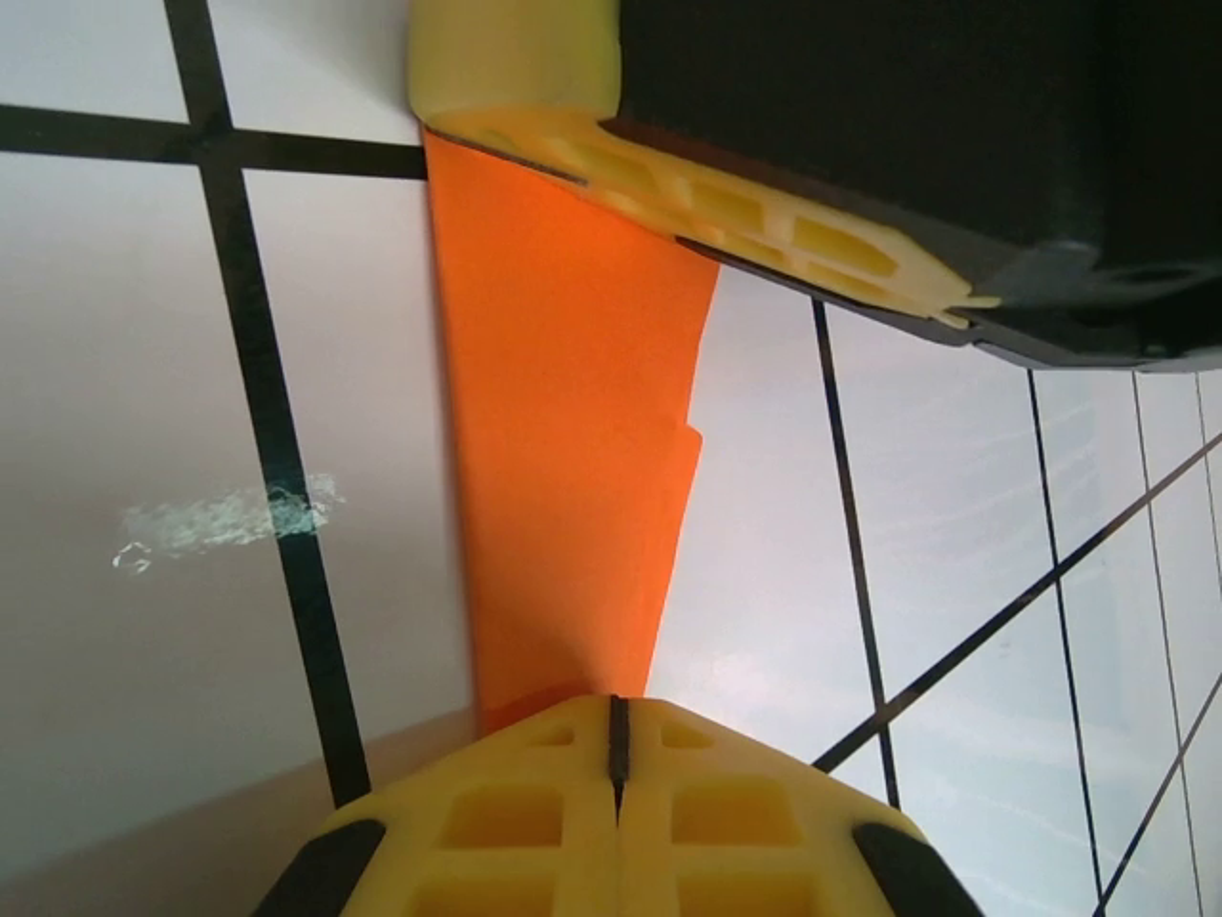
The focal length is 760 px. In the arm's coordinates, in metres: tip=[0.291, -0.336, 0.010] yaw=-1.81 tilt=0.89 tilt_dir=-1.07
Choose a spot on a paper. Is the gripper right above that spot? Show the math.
Paper: at (571, 438)
Where the gripper would land: (587, 728)
Error right in the image ≈ -0.003 m
Error up in the image ≈ 0.037 m
Image right, in the arm's axes = (cos(yaw), sin(yaw)) = (cos(-1.81), sin(-1.81)) = (-0.237, -0.972)
Image up, in the arm's axes = (-sin(yaw), cos(yaw)) = (0.972, -0.237)
Move = error right · image right + error up · image up = -0.003 · (-0.237, -0.972) + 0.037 · (0.972, -0.237) = (0.037, -0.006) m
Goal = tip + move = (0.291, -0.336) + (0.037, -0.006) = (0.328, -0.342) m
Distance to move = √(0.037² + (-0.006)²) = 0.037 m
Lined up (within 0.02 m)? 0.037 ≥ 0.02, so no
